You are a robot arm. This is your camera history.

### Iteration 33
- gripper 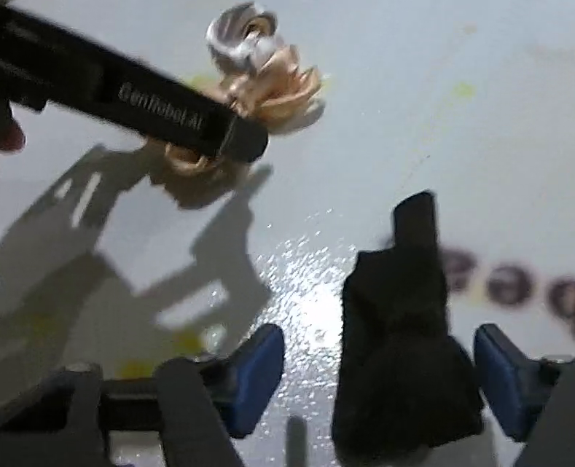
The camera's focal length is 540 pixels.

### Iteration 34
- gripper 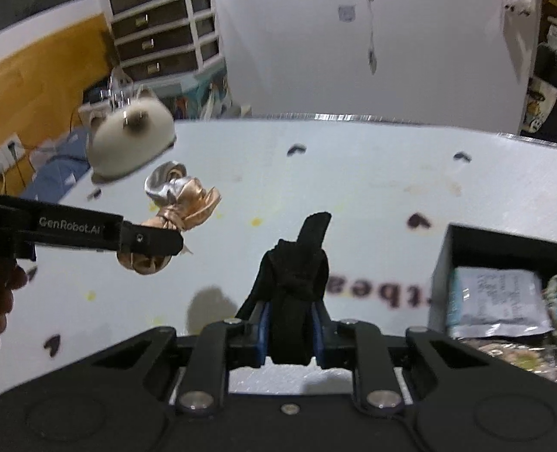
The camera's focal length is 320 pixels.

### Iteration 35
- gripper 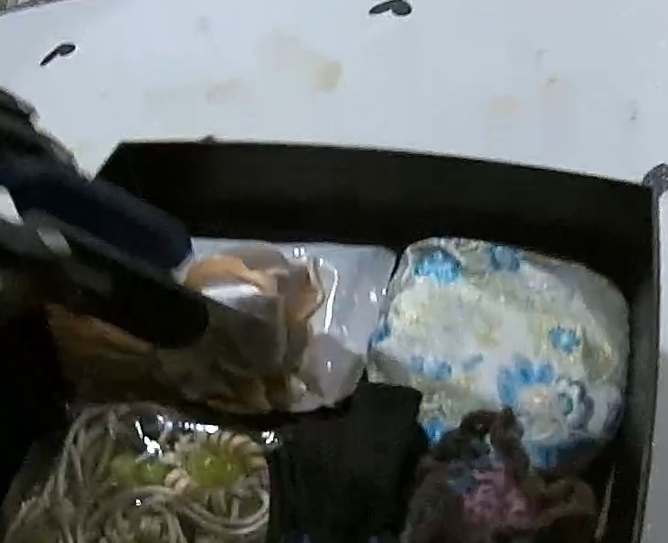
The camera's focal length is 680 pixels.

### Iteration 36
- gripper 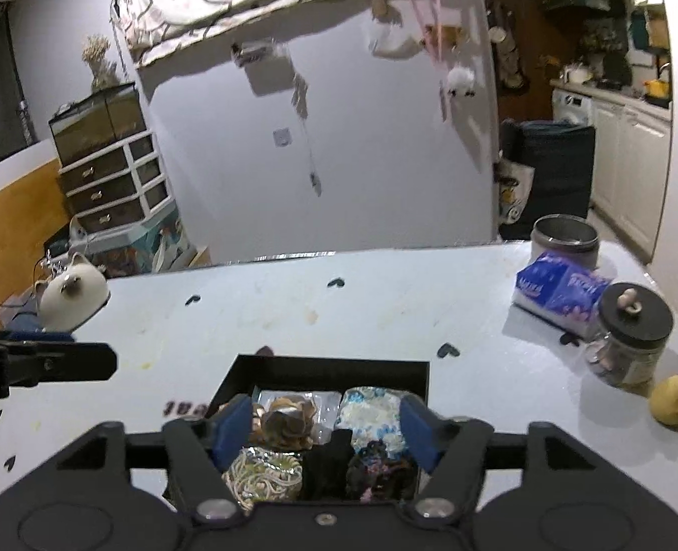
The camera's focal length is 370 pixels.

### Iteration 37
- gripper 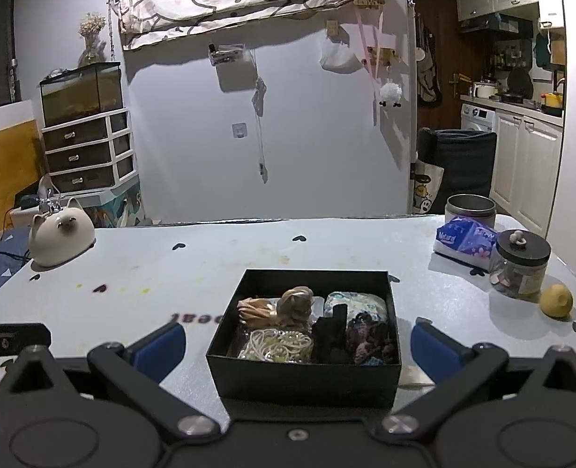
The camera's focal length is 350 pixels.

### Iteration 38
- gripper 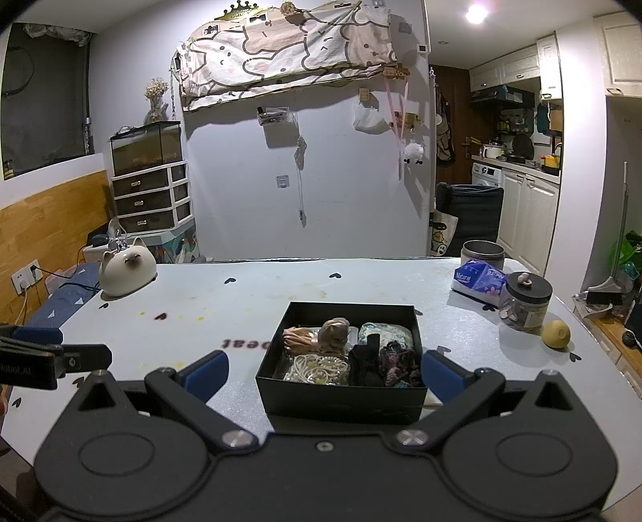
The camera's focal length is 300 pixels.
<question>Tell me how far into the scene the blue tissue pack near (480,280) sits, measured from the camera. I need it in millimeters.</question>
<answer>Estimated at 554 millimetres.</answer>
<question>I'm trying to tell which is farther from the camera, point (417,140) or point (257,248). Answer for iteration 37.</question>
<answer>The farther one is point (417,140).</answer>
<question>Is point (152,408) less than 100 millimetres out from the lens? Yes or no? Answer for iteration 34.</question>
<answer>Yes</answer>
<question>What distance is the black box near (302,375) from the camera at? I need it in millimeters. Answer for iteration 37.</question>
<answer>320 millimetres from the camera.</answer>
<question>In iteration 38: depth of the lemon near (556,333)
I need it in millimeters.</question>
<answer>Roughly 398 millimetres.</answer>
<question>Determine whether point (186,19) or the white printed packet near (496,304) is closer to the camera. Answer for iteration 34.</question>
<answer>That's the white printed packet near (496,304).</answer>
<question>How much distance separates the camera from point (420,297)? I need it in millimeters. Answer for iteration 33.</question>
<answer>Its depth is about 166 millimetres.</answer>
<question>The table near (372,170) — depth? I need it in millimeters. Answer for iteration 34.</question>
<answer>Around 420 millimetres.</answer>
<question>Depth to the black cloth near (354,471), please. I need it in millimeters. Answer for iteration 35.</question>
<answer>137 millimetres from the camera.</answer>
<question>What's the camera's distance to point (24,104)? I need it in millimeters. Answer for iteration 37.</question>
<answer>Its depth is about 1217 millimetres.</answer>
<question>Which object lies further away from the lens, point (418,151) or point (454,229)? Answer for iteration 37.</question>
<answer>Looks like point (418,151).</answer>
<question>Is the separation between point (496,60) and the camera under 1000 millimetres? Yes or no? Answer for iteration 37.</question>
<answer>No</answer>
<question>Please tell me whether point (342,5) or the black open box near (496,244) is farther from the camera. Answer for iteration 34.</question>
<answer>Point (342,5) is farther.</answer>
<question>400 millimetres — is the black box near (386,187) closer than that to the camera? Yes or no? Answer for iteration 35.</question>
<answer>Yes</answer>
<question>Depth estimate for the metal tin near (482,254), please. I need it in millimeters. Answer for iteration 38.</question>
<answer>627 millimetres.</answer>
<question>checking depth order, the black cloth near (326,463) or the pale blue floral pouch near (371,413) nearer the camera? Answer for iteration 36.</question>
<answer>The nearer one is the black cloth.</answer>
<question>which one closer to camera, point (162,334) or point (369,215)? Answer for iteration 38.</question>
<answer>Point (162,334), it seems.</answer>
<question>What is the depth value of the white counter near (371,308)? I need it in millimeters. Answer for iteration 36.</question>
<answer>It's about 516 millimetres away.</answer>
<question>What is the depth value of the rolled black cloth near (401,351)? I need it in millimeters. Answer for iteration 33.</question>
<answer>I'd estimate 158 millimetres.</answer>
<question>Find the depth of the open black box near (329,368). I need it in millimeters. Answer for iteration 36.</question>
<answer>The camera is 353 millimetres from the open black box near (329,368).</answer>
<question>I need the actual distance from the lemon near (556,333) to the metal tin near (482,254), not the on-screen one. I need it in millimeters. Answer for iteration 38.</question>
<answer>Just about 277 millimetres.</answer>
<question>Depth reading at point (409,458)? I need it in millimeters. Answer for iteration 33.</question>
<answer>The camera is 177 millimetres from point (409,458).</answer>
